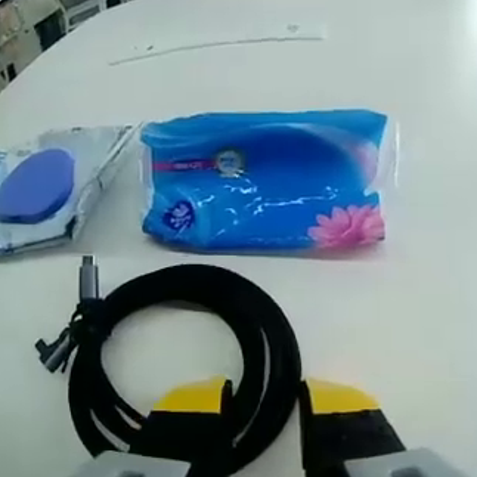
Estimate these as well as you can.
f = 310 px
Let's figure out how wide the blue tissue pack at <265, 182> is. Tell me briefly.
Close to 75 mm.
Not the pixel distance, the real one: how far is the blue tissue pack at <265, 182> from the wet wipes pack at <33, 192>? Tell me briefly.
Roughly 193 mm in a straight line.
